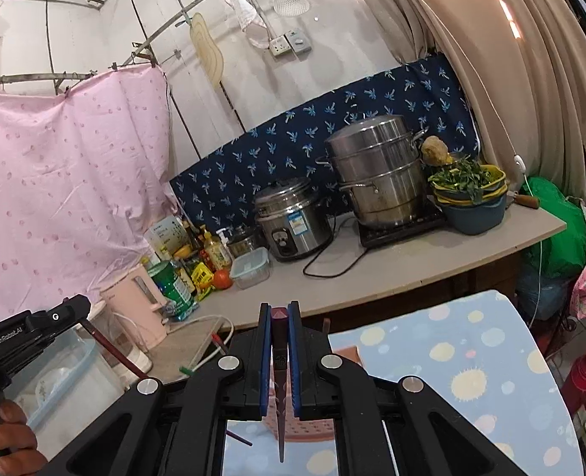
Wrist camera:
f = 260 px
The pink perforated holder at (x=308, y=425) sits 31.8 cm from the camera.
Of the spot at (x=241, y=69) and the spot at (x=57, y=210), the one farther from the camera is the spot at (x=241, y=69).
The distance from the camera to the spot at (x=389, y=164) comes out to 67.6 cm.
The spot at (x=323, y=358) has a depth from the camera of 7.7 cm.
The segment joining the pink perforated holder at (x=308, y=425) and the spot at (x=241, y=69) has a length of 134.7 cm.
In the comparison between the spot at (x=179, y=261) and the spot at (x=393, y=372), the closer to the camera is the spot at (x=393, y=372).
